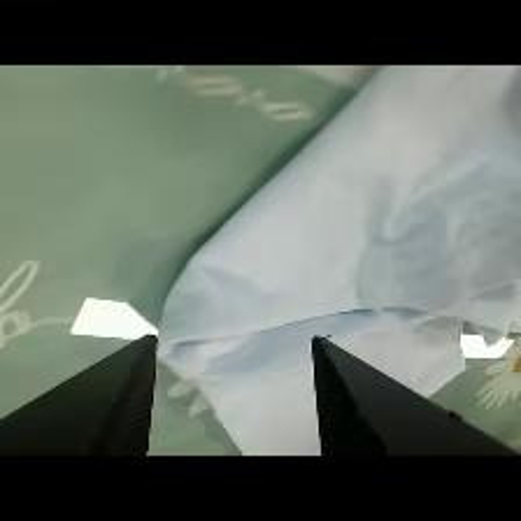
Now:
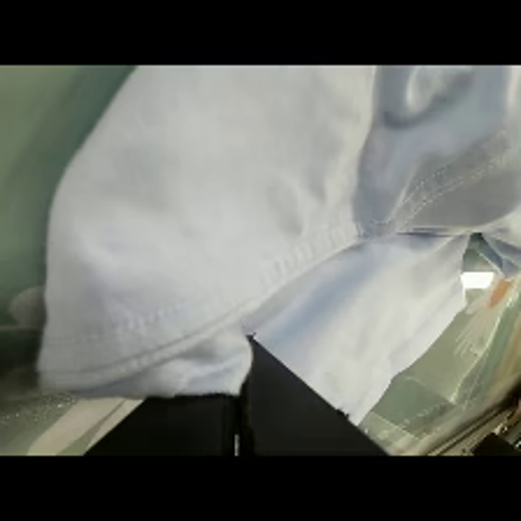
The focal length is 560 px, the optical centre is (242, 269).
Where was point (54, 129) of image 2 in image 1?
[174, 255]
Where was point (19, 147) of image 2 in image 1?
[160, 262]
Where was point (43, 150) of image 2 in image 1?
[169, 263]
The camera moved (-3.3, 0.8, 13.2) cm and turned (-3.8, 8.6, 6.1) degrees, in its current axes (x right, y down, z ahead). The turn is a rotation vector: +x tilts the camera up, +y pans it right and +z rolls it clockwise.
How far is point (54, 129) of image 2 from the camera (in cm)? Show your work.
Same point in image 1: (174, 255)
Lens distortion: small
Without the rotation = (174, 255) rotated by (3.8, -8.6, -6.1) degrees = (83, 229)
Disparity in y = 229 - 129 = 100 px
Pixels from centre = 229 - 269 = -40 px
Depth = (focal length * move down - pixels from centre * move ahead) / disparity = (560 * 0.8 - (-40) * 13.2) / 100 = (448 - (-528)) / 100 = 976 / 100 = 9.8 cm
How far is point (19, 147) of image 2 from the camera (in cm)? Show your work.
Same point in image 1: (160, 262)
Lens distortion: small
Without the rotation = (160, 262) rotated by (3.8, -8.6, -6.1) degrees = (69, 238)
Disparity in y = 238 - 147 = 91 px
Pixels from centre = 238 - 269 = -31 px
Depth = (focal length * move down - pixels from centre * move ahead) / disparity = (560 * 0.8 - (-31) * 13.2) / 91 = (448 - (-409.2)) / 91 = 857.2 / 91 = 9.4 cm
